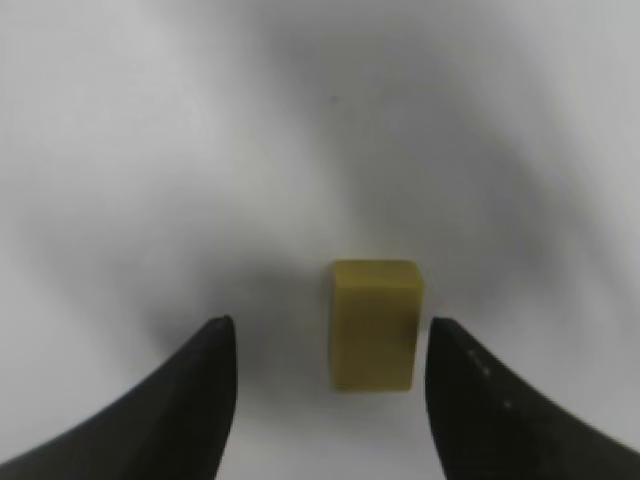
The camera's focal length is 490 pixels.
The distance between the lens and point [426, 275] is 132 mm.
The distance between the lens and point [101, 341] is 131 mm.
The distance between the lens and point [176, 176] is 116 mm.
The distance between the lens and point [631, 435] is 160 mm.
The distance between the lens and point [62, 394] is 136 mm.
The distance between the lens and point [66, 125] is 110 mm.
